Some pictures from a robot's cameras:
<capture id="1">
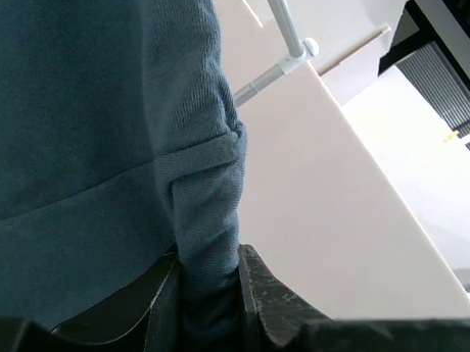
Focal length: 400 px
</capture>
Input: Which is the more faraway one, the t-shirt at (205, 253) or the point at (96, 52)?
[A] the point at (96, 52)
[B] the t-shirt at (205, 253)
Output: [A] the point at (96, 52)
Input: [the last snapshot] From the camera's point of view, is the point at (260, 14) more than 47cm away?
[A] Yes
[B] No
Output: [A] Yes
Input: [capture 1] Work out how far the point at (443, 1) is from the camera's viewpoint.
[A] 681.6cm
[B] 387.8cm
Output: [B] 387.8cm
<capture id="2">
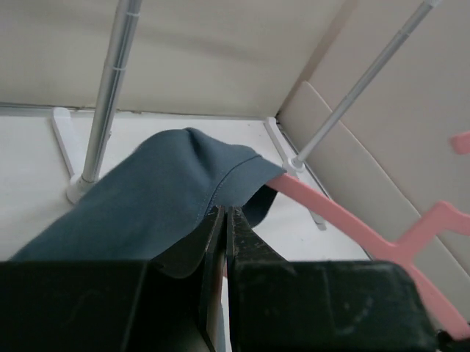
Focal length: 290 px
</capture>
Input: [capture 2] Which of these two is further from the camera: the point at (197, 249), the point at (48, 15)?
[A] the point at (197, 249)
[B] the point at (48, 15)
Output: [B] the point at (48, 15)
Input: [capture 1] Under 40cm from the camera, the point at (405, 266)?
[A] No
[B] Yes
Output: [A] No
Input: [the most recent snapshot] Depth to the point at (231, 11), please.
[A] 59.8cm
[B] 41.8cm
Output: [A] 59.8cm
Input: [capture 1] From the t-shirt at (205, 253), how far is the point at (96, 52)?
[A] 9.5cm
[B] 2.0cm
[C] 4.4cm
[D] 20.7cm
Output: [A] 9.5cm
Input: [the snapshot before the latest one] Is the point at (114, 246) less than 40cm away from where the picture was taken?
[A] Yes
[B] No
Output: [A] Yes
